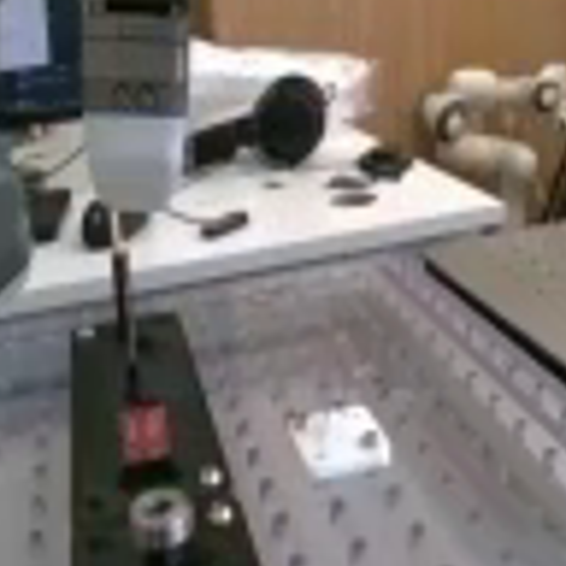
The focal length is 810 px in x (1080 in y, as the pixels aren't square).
depth of the surface at (x=521, y=185)
A. 0.86 metres
B. 2.86 metres
C. 1.57 metres
Answer: B. 2.86 metres
depth of the surface at (x=392, y=91)
A. 2.91 metres
B. 6.11 metres
C. 4.22 metres
Answer: A. 2.91 metres
depth of the surface at (x=492, y=114)
A. 5.60 metres
B. 3.00 metres
C. 19.61 metres
D. 10.48 metres
Answer: B. 3.00 metres
